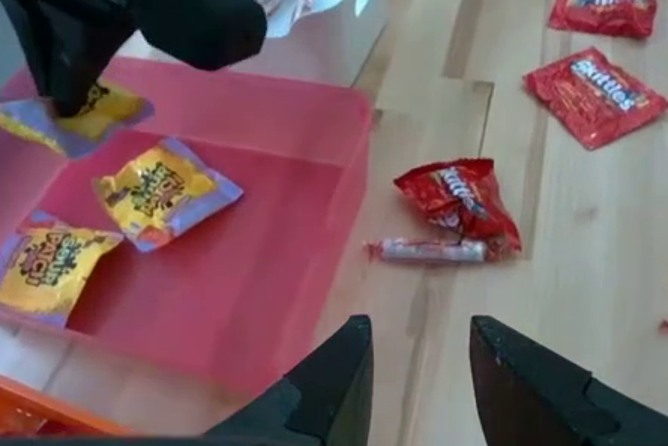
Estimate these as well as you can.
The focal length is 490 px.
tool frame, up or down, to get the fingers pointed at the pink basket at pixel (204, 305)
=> In the tool frame, pointing straight at the pink basket at pixel (204, 305) requires the gripper to move down.
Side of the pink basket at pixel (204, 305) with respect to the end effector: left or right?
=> Going by the photo, left.
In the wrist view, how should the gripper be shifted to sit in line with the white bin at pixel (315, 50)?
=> 5.5 cm left and 7.2 cm up in the gripper frame.
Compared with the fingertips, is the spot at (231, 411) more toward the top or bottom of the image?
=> The spot at (231, 411) is nearer the bottom of the image than the fingertips.
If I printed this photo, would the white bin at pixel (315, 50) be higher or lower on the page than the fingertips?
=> In the photo, the white bin at pixel (315, 50) appears higher than the fingertips.
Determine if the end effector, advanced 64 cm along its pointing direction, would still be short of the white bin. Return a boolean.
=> False
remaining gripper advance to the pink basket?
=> That'd be 18.0 cm.
